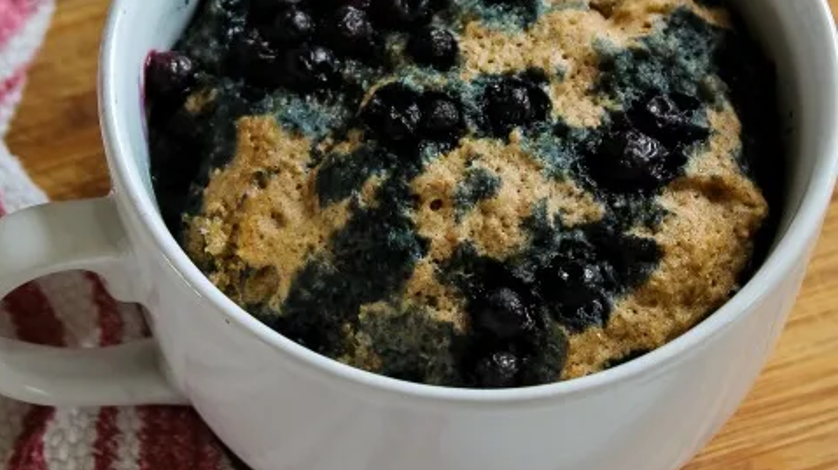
Query: Estimate depth: the blueberry muffin. [mm] Digits only.
Result: 456
